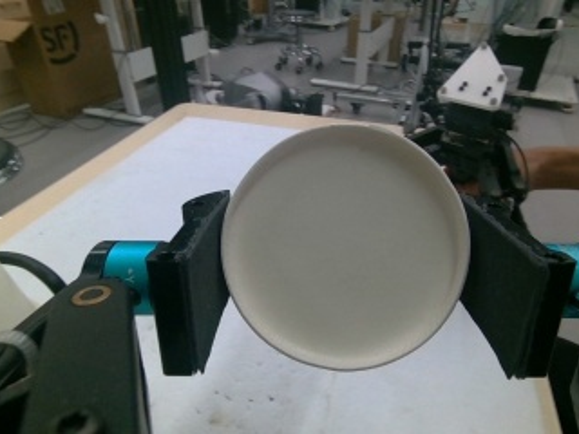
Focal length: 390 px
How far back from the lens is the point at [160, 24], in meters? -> 1.322 m
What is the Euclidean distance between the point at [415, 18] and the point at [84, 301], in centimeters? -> 384.6 cm
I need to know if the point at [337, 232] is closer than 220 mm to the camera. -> yes
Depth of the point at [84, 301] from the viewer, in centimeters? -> 6.8 cm
